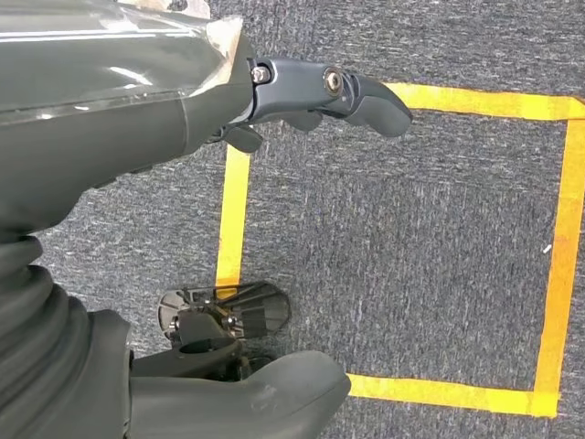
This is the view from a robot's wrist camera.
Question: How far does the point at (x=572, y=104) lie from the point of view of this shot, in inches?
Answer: 17.7 inches

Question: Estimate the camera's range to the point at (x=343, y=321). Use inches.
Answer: 19.0 inches

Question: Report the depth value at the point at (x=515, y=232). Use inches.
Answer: 18.4 inches

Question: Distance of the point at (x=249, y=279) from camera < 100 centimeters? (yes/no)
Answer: yes

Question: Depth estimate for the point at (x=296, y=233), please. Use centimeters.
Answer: 48.1 centimeters

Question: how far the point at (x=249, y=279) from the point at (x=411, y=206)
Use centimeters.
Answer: 21.7 centimeters

